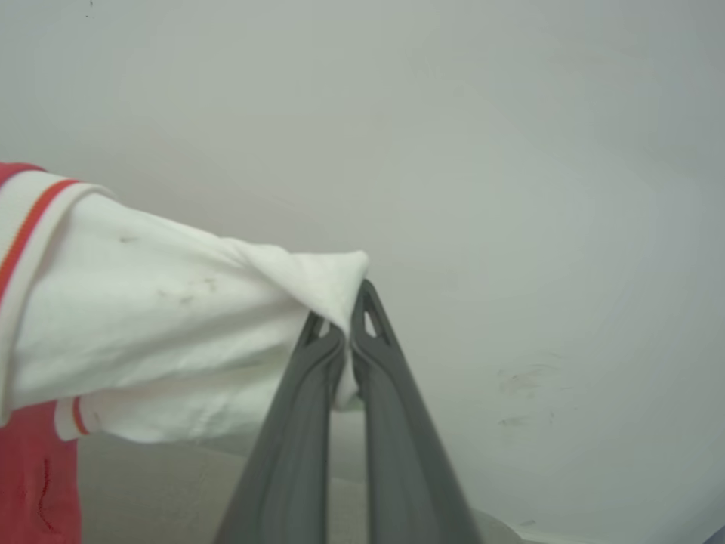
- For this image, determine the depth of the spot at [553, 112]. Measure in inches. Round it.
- About 16 inches.
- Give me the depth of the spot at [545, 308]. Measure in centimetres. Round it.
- 52 centimetres from the camera.
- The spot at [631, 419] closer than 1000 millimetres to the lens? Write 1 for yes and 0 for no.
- 1
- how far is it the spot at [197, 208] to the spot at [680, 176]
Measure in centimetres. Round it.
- About 60 centimetres, straight-line.
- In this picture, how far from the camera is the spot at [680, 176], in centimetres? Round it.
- The depth is 44 centimetres.
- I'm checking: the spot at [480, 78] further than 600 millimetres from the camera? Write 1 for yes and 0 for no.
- 0
